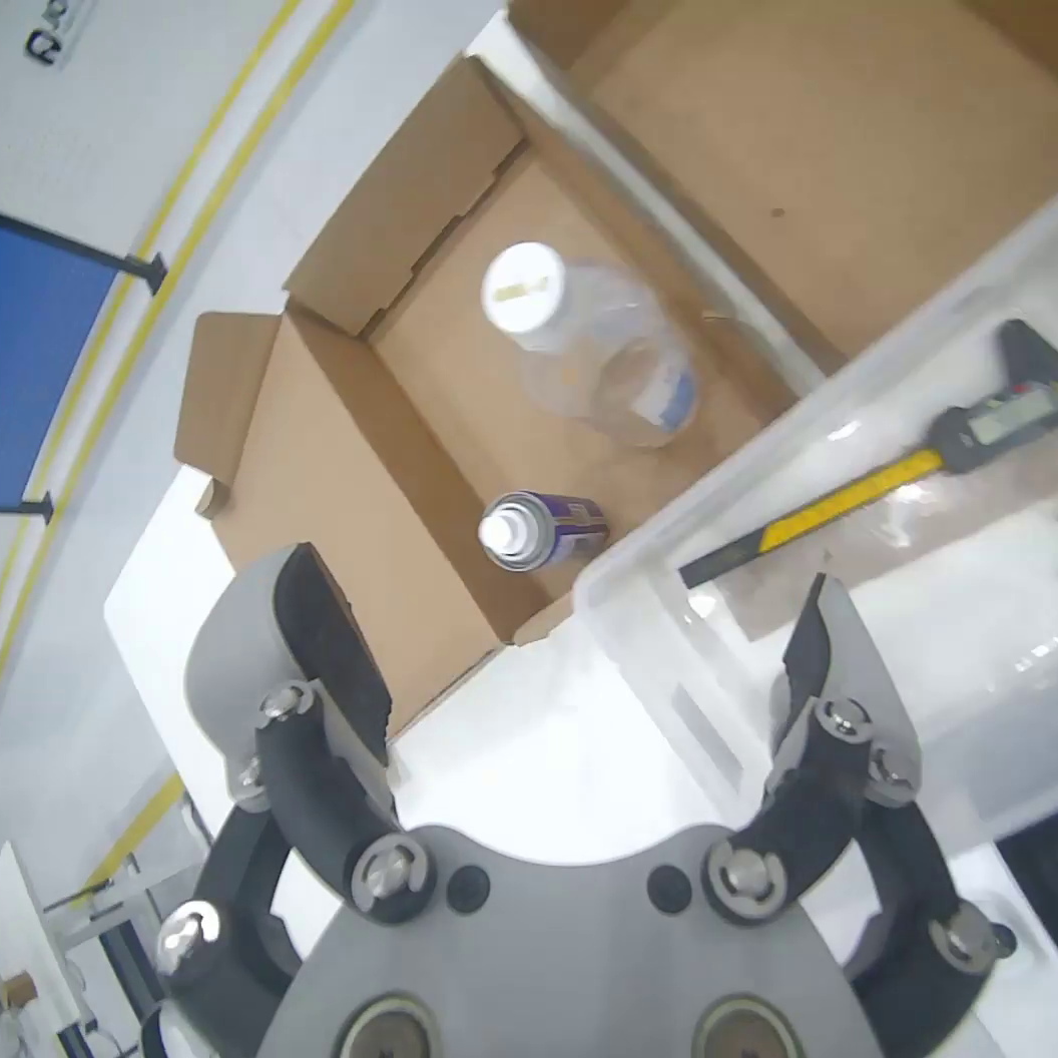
* **the small purple spray can width across (inches):** 1.6
* **spatial distance the caliper seen at (x=889, y=471) to the small purple spray can seen at (x=538, y=530) (inches):** 7.8
* **closer to viewer the white cap vs the small purple spray can:** white cap
* **the caliper camera distance (inches):** 10.4
